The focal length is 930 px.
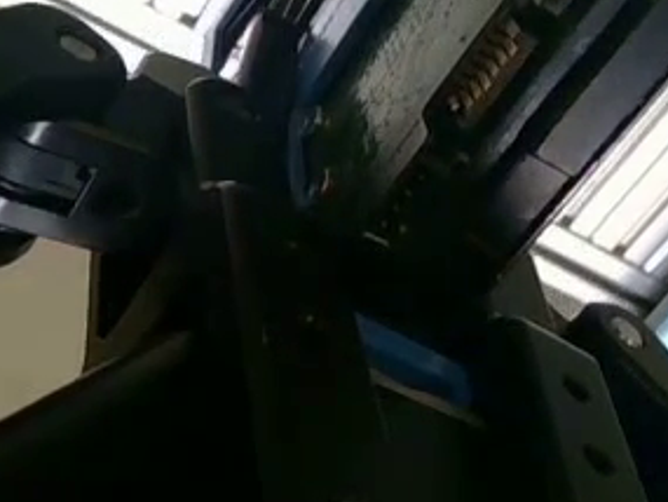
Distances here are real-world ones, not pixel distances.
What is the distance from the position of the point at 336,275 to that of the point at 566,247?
17.76 inches

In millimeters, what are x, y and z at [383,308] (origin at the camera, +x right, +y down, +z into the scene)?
(6, 7, 117)

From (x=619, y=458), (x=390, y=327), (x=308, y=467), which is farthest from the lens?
(x=390, y=327)

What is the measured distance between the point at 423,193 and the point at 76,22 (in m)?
0.05

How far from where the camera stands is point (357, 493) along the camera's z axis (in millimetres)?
74

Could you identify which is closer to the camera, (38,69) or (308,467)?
(308,467)

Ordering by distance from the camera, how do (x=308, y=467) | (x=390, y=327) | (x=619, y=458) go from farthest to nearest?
(x=390, y=327) → (x=619, y=458) → (x=308, y=467)

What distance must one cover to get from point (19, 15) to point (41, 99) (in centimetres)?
1.5

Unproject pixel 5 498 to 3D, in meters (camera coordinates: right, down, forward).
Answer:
(-0.023, 0.017, 0.068)

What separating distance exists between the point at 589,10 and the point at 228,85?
2.10 inches

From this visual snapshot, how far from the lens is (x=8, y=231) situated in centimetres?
10.5

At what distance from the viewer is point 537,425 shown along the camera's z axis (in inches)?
3.69

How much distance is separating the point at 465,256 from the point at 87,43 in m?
0.05

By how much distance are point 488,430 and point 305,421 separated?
0.03 m

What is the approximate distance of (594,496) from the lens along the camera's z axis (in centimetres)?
8.7

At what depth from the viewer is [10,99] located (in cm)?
9.6

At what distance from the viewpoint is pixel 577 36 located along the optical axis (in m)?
0.10

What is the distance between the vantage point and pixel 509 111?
0.10 meters

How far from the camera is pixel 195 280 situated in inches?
3.77

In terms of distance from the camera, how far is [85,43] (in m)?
0.11

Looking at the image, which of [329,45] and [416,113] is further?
[329,45]

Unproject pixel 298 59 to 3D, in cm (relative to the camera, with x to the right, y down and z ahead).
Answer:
(-0.6, -3.0, 14.5)

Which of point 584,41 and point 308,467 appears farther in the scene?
point 584,41
